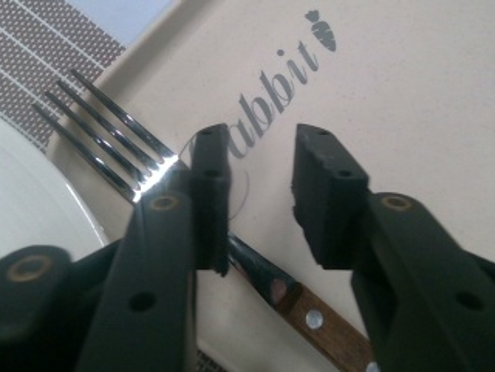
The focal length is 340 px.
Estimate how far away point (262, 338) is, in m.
0.120
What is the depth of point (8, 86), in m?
0.128
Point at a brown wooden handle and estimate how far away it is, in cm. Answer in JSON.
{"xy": [336, 338], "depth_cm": 11.2}
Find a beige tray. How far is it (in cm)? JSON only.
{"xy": [436, 89], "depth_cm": 14.2}
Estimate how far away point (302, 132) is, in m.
0.101
